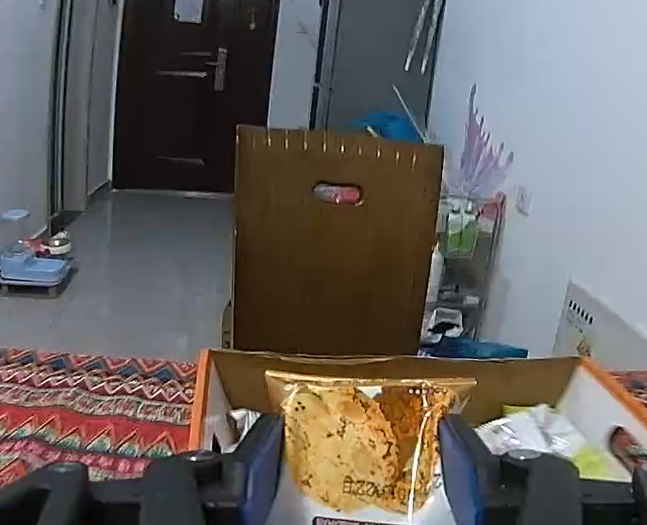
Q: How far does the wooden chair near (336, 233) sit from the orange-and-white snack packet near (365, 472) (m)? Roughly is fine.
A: It comes to 1.03 m.
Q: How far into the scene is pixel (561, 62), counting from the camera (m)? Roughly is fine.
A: Roughly 1.64 m from the viewpoint.
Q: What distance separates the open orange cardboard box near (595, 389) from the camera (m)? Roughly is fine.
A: Roughly 0.48 m from the viewpoint.
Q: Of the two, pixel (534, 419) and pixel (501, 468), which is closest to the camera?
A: I'd say pixel (501, 468).
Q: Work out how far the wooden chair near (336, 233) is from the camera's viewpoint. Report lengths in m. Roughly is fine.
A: I'd estimate 1.15 m.
